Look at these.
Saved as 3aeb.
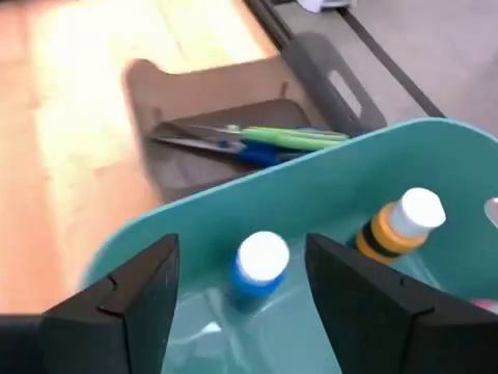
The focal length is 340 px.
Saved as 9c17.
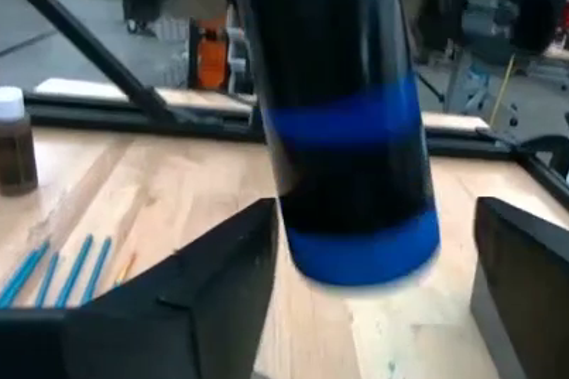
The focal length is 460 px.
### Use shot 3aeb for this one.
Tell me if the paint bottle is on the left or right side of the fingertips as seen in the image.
right

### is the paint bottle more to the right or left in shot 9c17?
left

